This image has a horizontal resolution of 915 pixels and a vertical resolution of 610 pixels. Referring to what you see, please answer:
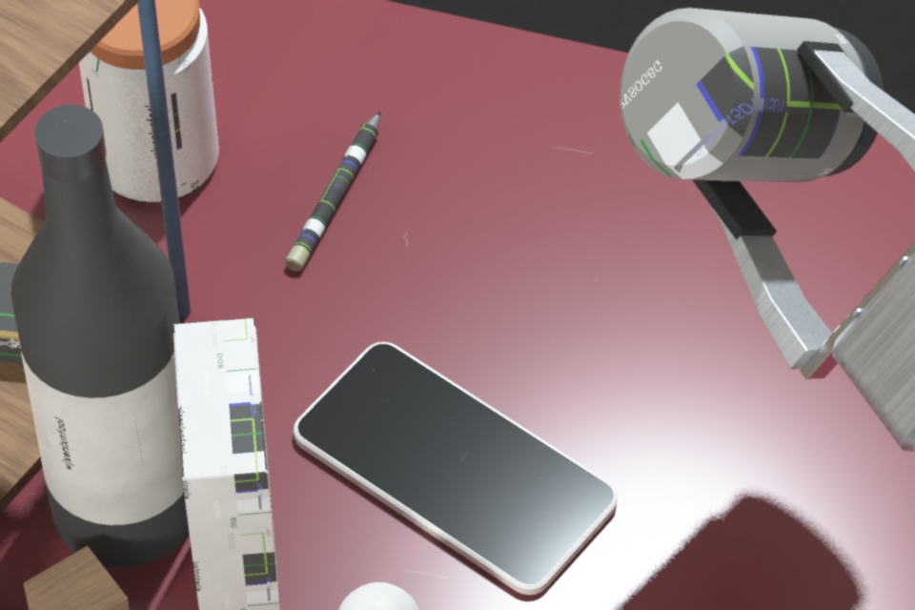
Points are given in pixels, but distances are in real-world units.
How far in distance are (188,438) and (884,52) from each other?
72.2 centimetres

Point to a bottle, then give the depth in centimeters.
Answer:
[100,356], 155.8 centimeters

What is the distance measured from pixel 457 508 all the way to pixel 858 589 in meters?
0.205

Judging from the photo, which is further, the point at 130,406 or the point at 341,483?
the point at 341,483

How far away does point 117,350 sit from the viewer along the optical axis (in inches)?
61.30

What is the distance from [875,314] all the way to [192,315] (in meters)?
0.442

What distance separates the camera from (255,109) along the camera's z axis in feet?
6.170

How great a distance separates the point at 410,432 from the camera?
174.2 cm

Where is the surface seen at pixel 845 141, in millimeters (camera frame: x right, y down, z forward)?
(179, -75, 1561)

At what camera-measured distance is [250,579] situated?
1595 mm

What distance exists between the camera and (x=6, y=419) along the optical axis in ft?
5.731

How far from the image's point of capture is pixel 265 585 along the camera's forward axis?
63.04 inches

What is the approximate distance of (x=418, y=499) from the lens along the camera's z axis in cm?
171.8

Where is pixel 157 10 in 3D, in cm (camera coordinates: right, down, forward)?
(-15.5, -15.2, 175.6)

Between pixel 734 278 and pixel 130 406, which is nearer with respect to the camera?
pixel 130 406

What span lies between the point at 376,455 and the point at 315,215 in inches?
6.19

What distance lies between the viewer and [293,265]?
1809 millimetres

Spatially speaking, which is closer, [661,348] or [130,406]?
[130,406]

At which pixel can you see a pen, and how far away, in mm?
(333, 194), 1832 mm
